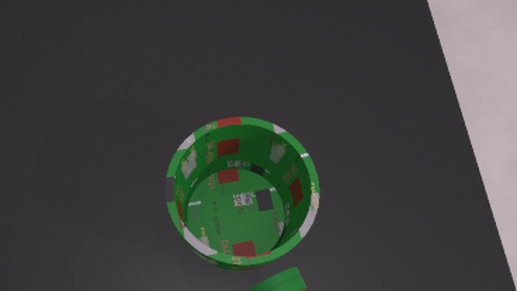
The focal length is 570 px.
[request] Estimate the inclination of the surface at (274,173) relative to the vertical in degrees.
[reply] 8 degrees.
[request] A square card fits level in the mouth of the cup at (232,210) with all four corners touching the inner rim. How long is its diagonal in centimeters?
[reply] 7.3 cm.
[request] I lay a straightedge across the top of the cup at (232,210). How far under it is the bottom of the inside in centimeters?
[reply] 5.6 cm.
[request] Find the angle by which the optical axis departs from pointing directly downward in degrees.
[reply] 22 degrees.
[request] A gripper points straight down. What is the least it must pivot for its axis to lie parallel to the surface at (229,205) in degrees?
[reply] 90 degrees.
